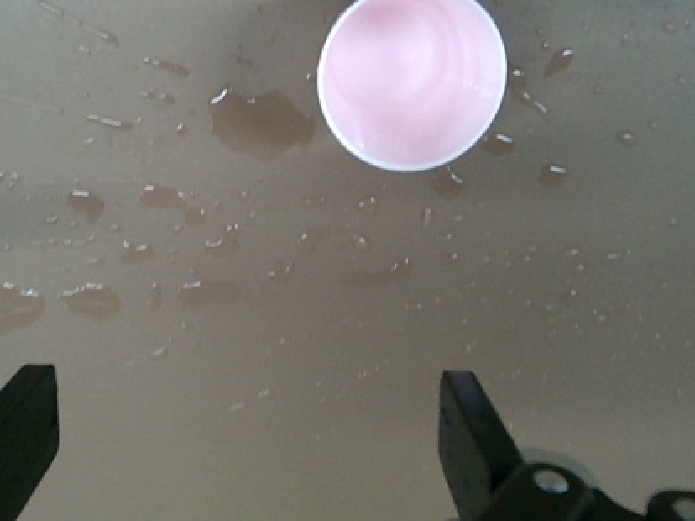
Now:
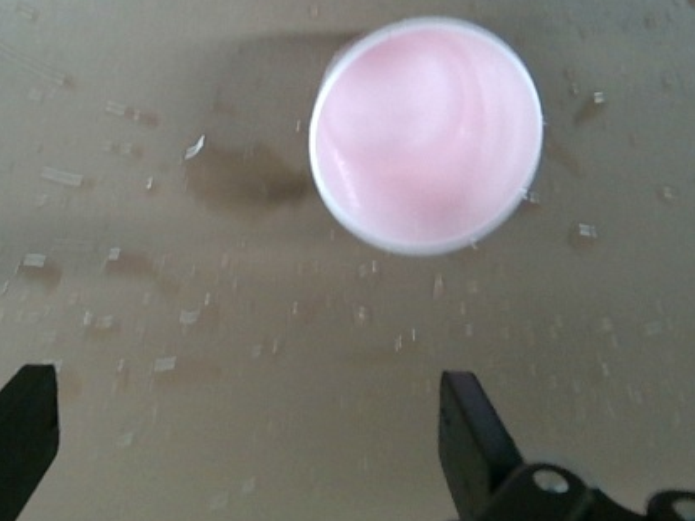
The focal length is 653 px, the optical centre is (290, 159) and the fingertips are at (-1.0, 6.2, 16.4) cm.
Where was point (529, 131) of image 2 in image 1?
[497, 75]
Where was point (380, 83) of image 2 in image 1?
[376, 37]
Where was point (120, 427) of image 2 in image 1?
[153, 339]
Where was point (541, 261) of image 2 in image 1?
[517, 195]
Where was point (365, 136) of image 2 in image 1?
[364, 83]
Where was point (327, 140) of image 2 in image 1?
[333, 87]
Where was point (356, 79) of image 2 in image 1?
[357, 34]
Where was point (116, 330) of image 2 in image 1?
[150, 253]
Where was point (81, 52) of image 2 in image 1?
[123, 13]
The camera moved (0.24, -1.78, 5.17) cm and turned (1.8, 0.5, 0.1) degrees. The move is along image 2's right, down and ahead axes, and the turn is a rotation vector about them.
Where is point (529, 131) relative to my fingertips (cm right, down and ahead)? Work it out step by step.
Match in image 1: (497, 75)
Lens distortion: small
Without the rotation = (497, 75) rotated by (-1.8, -0.5, -0.1) degrees = (490, 96)
Parallax in x = 490 - 529 = -39 px
Pixels from centre = 490 - 290 = 200 px
Depth = (focal length * move right - pixels from centre * move ahead) / parallax = (653 * 0.24 - 200 * 5.17) / (-39) = (156.72 - 1034) / (-39) = -877.28 / (-39) = 22.5 cm
Right of the camera = (x - centre x) * depth / focal length = (529 - 290) * 22.5 / 653 = 8.2 cm
Down from the camera = (y - centre y) * depth / focal length = (131 - 159) * 22.5 / 653 = -1.0 cm
Offset = (right, down, depth) - fingertips = (8.2, -1.0, 22.5) - (-1.0, 6.2, 16.4) = (9.2, -7.2, 6.1) cm
Would closing now pinch that exact spot? no
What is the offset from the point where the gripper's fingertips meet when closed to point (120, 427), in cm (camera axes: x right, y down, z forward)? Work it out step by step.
Match in image 1: (153, 339)
Lens distortion: small
Without the rotation = (153, 339) rotated by (-1.8, -0.5, -0.1) degrees = (146, 362)
Parallax in y = 362 - 427 = -65 px
Pixels from centre = 362 - 159 = 203 px
Depth = (focal length * move down - pixels from centre * move ahead) / parallax = (653 * (-1.78) - 203 * 5.17) / (-65) = (-1162.34 - 1049.51) / (-65) = -2211.85 / (-65) = 34.0 cm
Right of the camera: about -9.0 cm
Down from the camera: about 14.0 cm
Offset = (right, down, depth) - fingertips = (-9.0, 14.0, 34.0) - (-1.0, 6.2, 16.4) = (-8.0, 7.8, 17.6) cm
Would closing now pinch that exact spot? no
